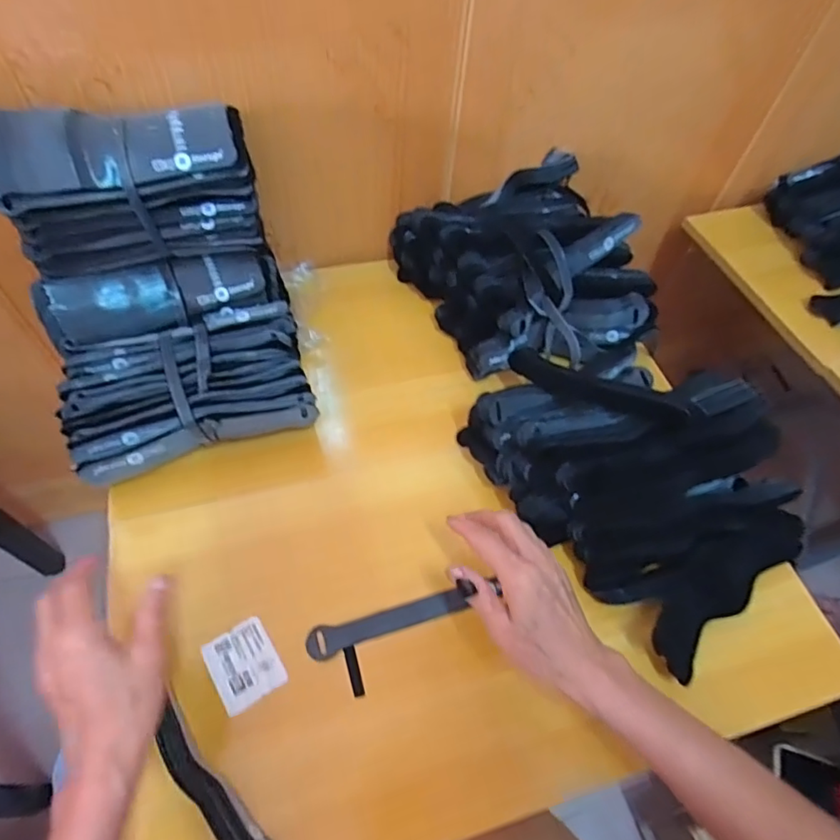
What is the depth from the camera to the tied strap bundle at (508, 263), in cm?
61.3
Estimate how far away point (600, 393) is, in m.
0.48
